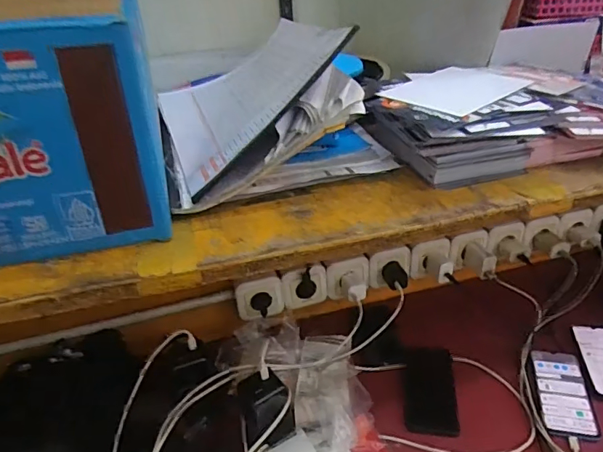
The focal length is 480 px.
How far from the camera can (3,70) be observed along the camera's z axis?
31.2 cm

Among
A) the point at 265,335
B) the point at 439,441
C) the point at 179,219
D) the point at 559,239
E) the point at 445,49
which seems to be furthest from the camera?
the point at 559,239

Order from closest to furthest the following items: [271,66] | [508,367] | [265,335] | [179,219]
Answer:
[179,219] → [271,66] → [265,335] → [508,367]

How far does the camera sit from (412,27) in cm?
60.8

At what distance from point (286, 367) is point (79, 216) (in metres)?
0.455

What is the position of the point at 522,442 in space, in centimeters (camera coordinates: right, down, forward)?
(31.3, 30.6, 68.5)

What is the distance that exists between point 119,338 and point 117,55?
1.945 ft

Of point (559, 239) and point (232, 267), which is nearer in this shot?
point (232, 267)

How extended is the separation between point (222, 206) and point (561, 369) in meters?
0.662

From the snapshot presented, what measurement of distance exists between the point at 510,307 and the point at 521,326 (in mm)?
37

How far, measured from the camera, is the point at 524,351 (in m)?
0.847

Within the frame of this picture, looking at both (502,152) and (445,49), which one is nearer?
(502,152)

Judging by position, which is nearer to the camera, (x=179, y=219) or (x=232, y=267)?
(x=232, y=267)

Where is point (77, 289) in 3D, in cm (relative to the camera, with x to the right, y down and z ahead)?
(-16.5, 4.7, 35.6)

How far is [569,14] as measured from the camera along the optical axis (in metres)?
0.659

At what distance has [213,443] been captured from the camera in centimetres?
63.9

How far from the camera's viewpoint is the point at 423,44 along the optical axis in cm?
61.5

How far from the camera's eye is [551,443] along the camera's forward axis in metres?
0.686

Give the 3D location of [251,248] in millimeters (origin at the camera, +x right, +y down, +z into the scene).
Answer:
(-42, 19, 399)

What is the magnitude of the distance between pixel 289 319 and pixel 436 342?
29.6cm

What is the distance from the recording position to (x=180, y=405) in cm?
63.5

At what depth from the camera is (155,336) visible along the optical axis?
829 mm

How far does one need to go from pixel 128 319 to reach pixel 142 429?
228 mm
